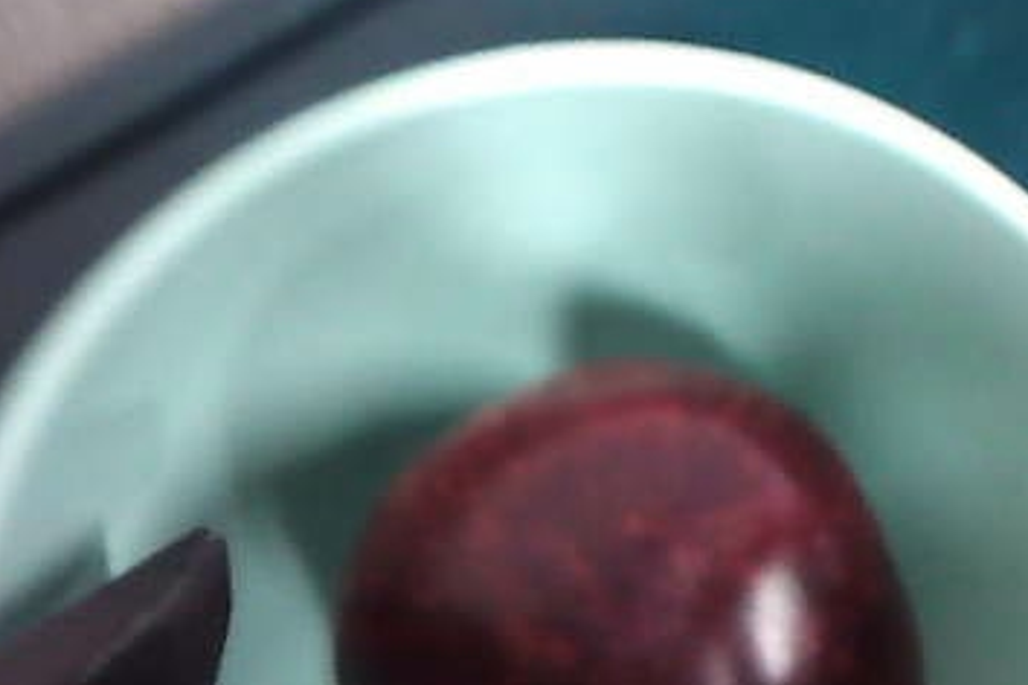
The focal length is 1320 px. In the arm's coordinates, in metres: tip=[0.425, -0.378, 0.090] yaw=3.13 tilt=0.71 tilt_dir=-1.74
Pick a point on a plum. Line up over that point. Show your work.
Plum: pixel (640, 651)
Spot straight below the gripper: (654, 559)
Offset right in the image ≈ -0.002 m
Offset up in the image ≈ -0.009 m
Image right, in the arm's axes = (cos(yaw), sin(yaw)) = (cos(3.13), sin(3.13)) = (-1.000, 0.012)
Image up, in the arm's axes = (-sin(yaw), cos(yaw)) = (-0.012, -1.000)
Move = offset right * image right + offset up * image up = -0.002 * (-1.000, 0.012) + (-0.009) * (-0.012, -1.000) = (0.002, 0.009) m
New position = tip + move = (0.425, -0.378) + (0.002, 0.009) = (0.427, -0.369) m
Length of the move = sqrt(0.002^2 + 0.009^2) = 0.009 m
Lined up before the move (within 0.02 m)? 0.009 < 0.02, so yes
